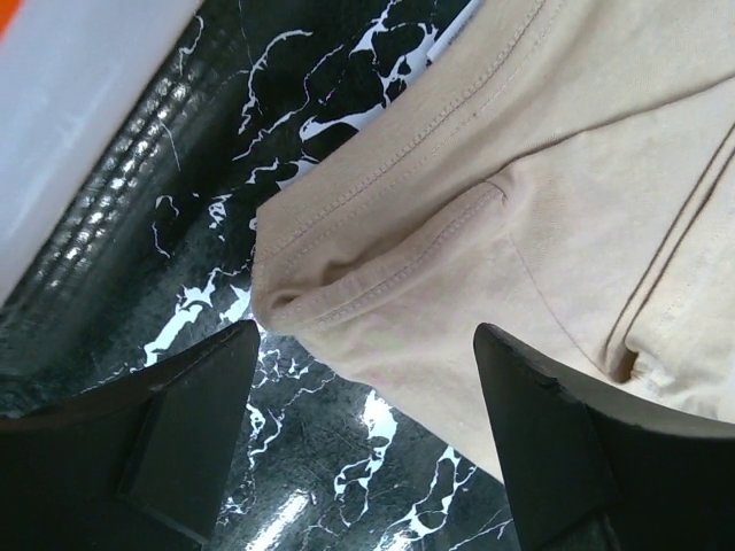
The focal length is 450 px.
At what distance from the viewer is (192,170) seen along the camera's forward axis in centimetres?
15.4

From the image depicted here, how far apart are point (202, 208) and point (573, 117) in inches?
5.74

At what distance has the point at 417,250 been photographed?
167 millimetres

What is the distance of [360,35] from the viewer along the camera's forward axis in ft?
0.491

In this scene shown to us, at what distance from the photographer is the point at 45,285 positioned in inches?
6.22

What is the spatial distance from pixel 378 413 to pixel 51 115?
0.554ft

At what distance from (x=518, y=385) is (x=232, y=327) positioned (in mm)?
84

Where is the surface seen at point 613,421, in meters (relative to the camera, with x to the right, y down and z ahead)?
(0.039, 0.023, 0.072)

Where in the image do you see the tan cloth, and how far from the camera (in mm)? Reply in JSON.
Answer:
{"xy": [517, 207], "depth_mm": 180}

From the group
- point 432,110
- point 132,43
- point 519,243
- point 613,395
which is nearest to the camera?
point 613,395

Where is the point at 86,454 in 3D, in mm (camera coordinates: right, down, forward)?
(-40, 25, 63)

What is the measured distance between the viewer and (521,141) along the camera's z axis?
0.570 feet

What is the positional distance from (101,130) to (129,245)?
39mm

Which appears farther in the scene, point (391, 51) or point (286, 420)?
point (286, 420)

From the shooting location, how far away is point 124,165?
0.149 m

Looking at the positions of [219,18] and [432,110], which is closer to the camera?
[219,18]

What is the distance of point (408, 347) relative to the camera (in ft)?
0.603

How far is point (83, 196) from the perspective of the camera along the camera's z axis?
150 mm
